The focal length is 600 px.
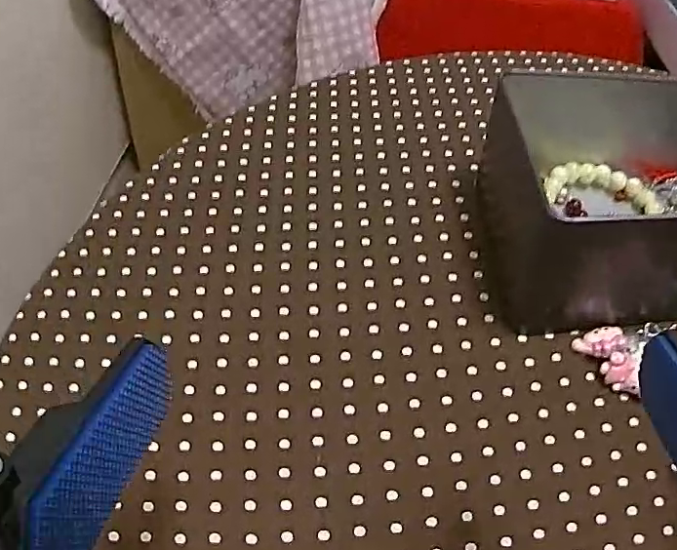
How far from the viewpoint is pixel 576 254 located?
201mm

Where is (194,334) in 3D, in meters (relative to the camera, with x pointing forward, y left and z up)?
(0.240, 0.058, -0.025)

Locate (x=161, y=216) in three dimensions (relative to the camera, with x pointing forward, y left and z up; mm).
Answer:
(280, 85, 26)

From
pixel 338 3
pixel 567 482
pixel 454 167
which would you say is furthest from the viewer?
pixel 338 3

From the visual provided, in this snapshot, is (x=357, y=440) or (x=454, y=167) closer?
(x=357, y=440)

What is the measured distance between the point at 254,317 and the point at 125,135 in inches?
45.23

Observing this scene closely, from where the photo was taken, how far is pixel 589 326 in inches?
9.39

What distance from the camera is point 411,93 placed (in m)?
0.349

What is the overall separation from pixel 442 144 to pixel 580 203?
0.271 ft

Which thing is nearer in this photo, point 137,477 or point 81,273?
point 137,477

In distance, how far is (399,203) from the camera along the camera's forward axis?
11.37 inches

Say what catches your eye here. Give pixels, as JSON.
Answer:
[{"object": "pale bead bracelet", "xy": [599, 177]}]

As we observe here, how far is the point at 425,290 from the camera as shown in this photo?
256mm

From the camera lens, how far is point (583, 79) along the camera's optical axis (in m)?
0.248

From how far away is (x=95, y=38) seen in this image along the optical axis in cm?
102.3

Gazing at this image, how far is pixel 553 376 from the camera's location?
0.227 m

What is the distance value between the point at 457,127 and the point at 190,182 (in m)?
0.151
